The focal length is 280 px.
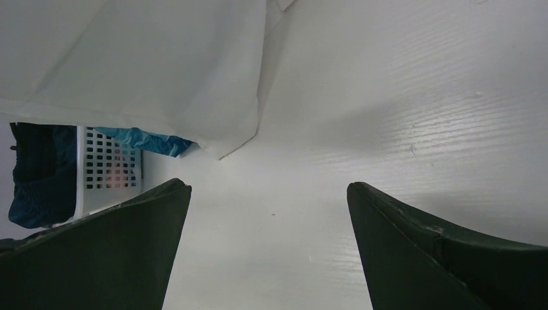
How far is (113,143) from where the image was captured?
1.366 feet

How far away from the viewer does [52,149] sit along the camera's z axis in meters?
0.426

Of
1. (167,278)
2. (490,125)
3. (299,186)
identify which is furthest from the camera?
(299,186)

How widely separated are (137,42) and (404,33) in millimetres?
189

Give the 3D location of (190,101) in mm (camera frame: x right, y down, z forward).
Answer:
(-74, -47, 252)

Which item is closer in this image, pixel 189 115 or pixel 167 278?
pixel 167 278

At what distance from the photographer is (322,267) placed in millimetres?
239

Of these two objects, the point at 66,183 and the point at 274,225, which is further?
the point at 66,183

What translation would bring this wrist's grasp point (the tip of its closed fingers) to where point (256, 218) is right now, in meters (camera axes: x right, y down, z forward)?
(-0.014, 0.050, 0.144)

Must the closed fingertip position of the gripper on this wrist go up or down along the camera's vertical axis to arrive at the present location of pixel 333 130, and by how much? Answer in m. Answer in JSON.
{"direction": "up", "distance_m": 0.038}

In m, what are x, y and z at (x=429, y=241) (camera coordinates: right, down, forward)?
(0.042, 0.024, 0.074)

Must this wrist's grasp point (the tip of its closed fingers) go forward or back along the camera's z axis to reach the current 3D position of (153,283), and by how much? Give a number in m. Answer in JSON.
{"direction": "back", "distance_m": 0.042}

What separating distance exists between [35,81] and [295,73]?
0.196 metres

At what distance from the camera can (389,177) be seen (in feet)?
0.672

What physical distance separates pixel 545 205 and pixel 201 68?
0.247 metres

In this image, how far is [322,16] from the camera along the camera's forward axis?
0.250 meters

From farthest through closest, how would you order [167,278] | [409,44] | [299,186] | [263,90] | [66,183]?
[66,183], [263,90], [299,186], [409,44], [167,278]

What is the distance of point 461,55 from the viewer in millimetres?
179

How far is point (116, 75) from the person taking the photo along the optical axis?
192 mm

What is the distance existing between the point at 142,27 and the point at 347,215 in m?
0.203

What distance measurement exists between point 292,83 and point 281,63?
2.7 centimetres

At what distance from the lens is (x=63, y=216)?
37.6 centimetres

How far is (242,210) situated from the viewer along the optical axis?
1.009 feet

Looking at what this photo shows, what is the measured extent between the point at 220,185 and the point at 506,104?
272 millimetres

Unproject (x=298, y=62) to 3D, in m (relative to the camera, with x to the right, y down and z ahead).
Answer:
(0.026, -0.087, 0.265)

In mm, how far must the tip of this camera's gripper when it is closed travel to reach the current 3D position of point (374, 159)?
104
